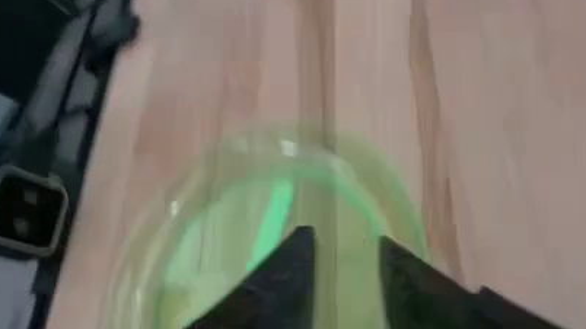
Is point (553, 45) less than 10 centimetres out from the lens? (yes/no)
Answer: no
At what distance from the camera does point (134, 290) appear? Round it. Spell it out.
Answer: twenty-four centimetres
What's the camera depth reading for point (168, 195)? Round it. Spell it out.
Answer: twenty-five centimetres
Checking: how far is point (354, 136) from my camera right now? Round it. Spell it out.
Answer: twenty centimetres
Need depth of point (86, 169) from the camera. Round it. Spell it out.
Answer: thirty centimetres
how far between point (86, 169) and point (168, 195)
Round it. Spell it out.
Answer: nine centimetres
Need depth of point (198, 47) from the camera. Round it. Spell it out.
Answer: thirty centimetres
